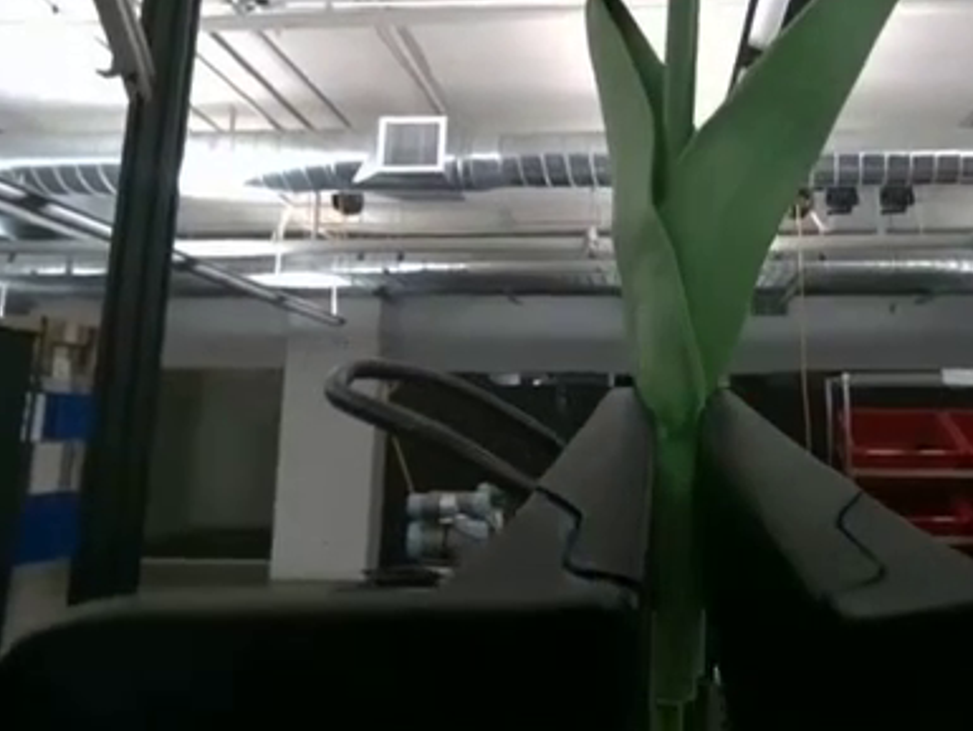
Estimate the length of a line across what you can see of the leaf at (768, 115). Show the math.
Real size ≈ 1.5 cm
Edges: (729, 97), (825, 143)
Size in pixels = sqrt((825 - 729)^2 + (143 - 97)^2) = 106 px
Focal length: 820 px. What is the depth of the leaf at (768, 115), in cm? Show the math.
Distance from the camera = focal length * real size / size in pixels = 820 * 1.5 / 106 = 11.6 cm
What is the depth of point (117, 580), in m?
0.585
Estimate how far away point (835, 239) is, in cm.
492.1
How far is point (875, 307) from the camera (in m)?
4.860
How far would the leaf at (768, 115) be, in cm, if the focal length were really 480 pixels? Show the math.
Distance from the camera = focal length * real size / size in pixels = 480 * 1.5 / 106 = 6.8 cm
